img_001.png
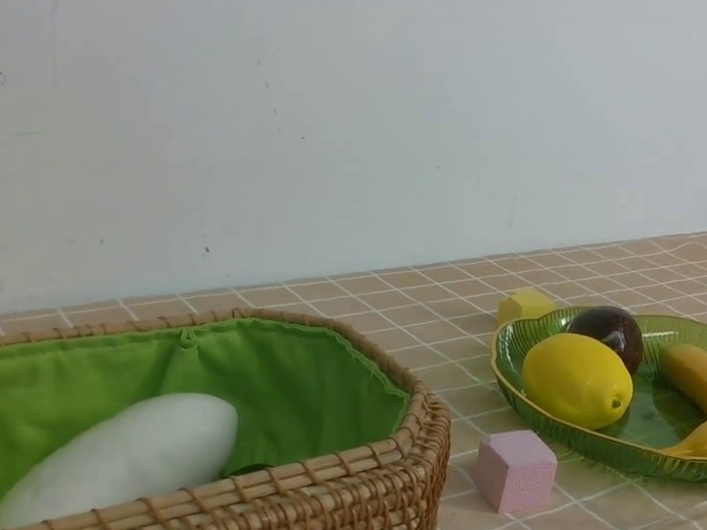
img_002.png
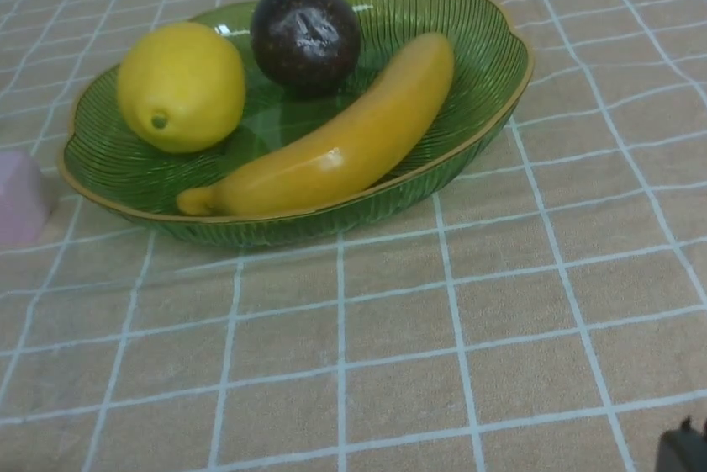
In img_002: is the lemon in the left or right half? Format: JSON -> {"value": "left"}
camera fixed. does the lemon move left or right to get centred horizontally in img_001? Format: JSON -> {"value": "left"}
